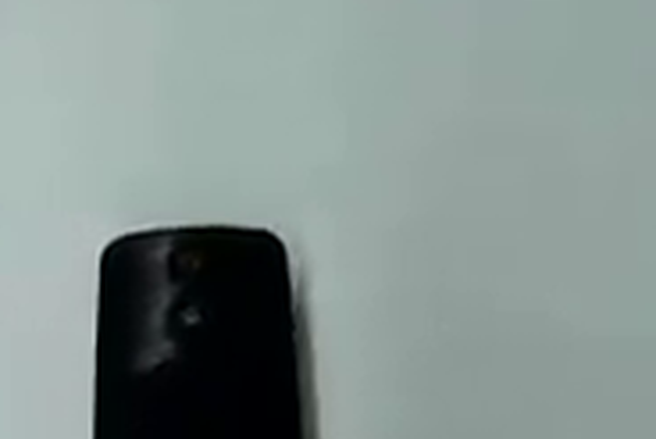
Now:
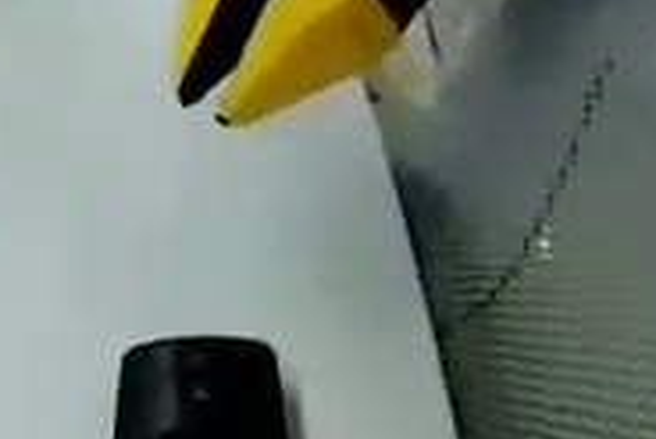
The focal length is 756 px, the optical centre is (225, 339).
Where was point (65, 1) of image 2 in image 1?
out of view
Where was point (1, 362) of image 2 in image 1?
out of view
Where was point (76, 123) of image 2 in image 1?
out of view
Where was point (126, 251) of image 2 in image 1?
out of view
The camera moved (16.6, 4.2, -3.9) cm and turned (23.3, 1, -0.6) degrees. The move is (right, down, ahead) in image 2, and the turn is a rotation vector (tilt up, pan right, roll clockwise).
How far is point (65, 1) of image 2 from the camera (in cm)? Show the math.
Same point in image 1: out of view, so can't triangulate
Estimated depth ≈ 42.8 cm
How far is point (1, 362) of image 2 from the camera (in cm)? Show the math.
Same point in image 1: out of view, so can't triangulate
Estimated depth ≈ 19.8 cm
